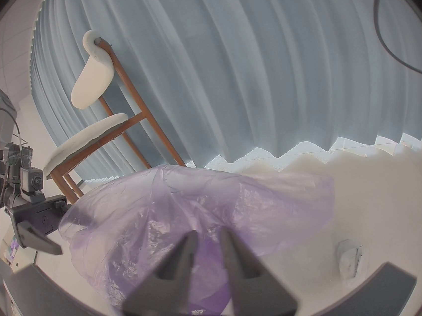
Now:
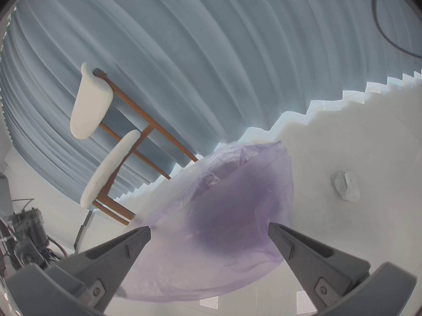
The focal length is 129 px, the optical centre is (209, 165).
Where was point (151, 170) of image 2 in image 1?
[140, 163]
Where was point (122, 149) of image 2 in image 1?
[94, 131]
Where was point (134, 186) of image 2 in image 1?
[121, 173]
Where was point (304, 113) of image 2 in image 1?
[327, 149]
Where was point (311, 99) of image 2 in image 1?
[339, 134]
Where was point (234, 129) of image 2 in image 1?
[238, 145]
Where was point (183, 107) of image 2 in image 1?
[186, 103]
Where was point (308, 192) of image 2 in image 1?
[300, 256]
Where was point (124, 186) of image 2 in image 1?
[114, 169]
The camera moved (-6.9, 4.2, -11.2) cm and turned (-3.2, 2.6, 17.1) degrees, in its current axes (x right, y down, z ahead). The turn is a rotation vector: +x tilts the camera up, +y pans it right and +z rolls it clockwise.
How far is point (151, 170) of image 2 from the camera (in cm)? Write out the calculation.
In image 1: (140, 163)
Lens distortion: too large to triangulate
Depth ~ 93.6 cm
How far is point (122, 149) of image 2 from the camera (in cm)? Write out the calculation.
In image 1: (94, 131)
Lens distortion: too large to triangulate
Depth ~ 37.8 cm
